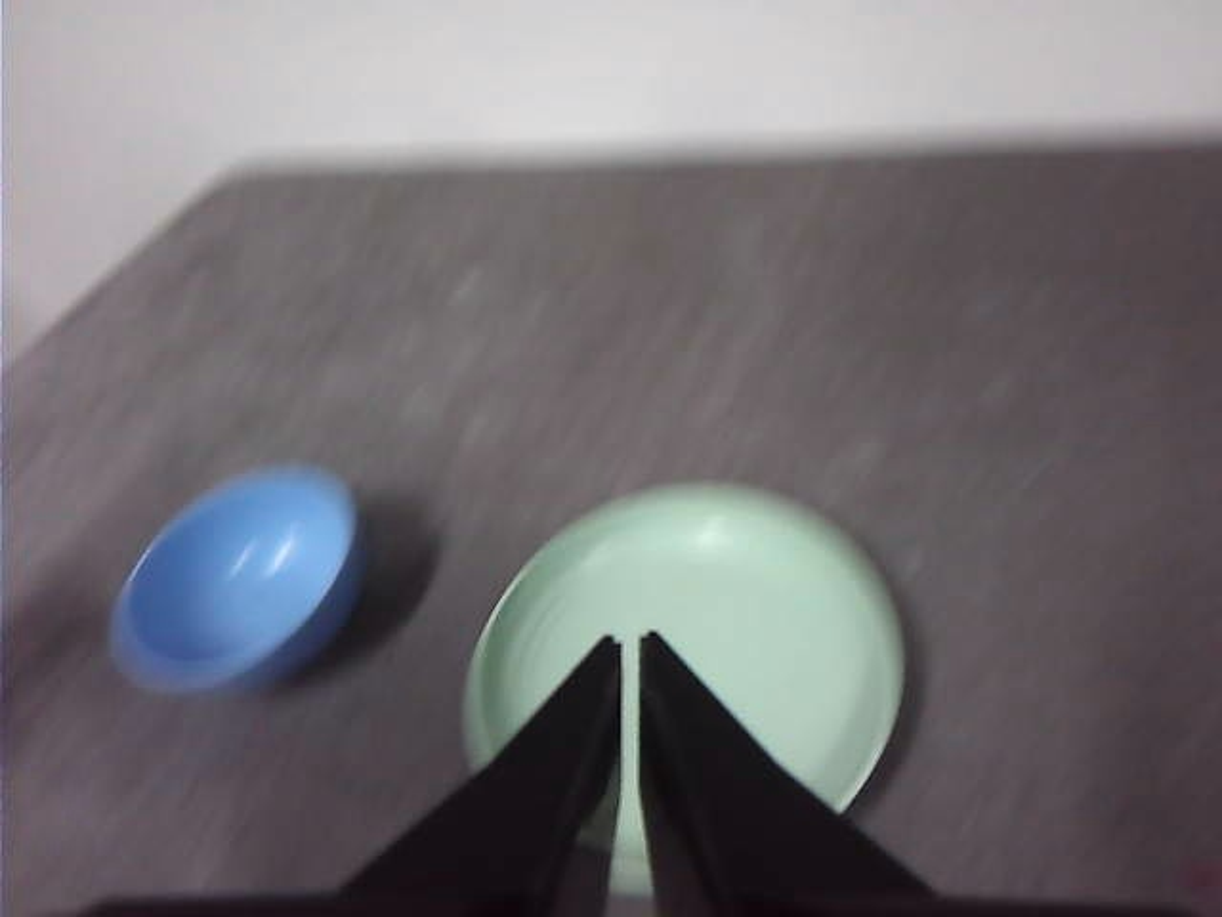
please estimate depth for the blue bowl 51.9 cm
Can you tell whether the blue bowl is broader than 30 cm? no
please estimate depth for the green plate 43.1 cm
